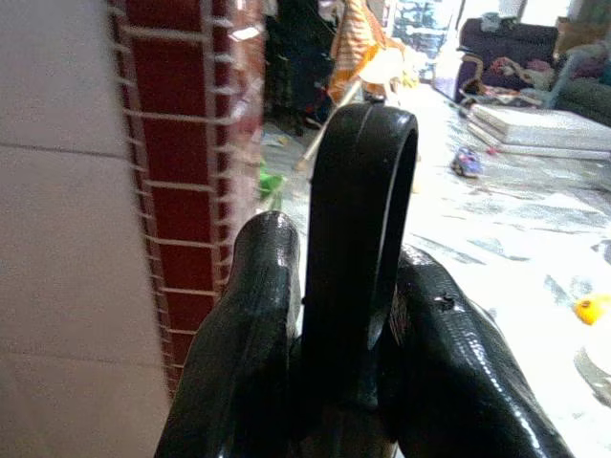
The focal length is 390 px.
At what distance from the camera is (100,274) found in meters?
0.32

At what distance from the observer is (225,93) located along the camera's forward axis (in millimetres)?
243

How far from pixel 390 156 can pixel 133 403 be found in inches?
18.67

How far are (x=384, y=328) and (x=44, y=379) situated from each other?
0.48m

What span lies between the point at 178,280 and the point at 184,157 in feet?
0.36

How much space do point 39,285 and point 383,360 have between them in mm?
367

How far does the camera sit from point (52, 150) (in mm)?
263

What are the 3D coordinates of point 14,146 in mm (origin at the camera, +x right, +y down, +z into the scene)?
(-197, -56, 263)

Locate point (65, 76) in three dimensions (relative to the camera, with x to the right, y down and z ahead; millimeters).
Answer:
(-144, -92, 233)

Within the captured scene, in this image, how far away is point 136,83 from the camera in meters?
0.23

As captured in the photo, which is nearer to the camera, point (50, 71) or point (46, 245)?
point (50, 71)

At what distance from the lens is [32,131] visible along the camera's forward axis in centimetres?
25.5

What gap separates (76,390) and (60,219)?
0.773ft

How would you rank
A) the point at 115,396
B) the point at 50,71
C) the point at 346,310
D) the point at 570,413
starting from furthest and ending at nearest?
the point at 570,413, the point at 115,396, the point at 50,71, the point at 346,310

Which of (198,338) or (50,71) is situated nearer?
(198,338)

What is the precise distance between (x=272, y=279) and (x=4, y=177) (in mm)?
300

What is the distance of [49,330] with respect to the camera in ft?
1.22

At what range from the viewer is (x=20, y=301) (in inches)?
13.80

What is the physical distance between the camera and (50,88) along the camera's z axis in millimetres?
238

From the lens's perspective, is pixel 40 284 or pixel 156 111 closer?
pixel 156 111

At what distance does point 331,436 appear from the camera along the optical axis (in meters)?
0.07

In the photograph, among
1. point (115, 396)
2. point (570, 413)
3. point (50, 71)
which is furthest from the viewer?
point (570, 413)

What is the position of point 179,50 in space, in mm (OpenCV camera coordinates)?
(-73, -103, 223)
